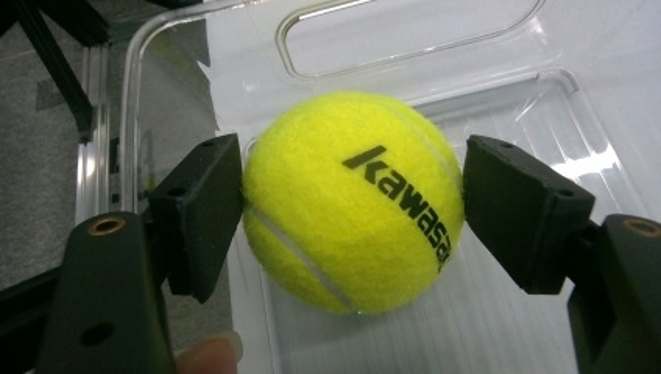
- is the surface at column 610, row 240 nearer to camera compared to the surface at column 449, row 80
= Yep
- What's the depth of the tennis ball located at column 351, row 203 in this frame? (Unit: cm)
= 6.8
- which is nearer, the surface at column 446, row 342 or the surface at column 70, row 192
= surface at column 446, row 342
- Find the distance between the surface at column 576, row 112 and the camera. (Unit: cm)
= 14.5
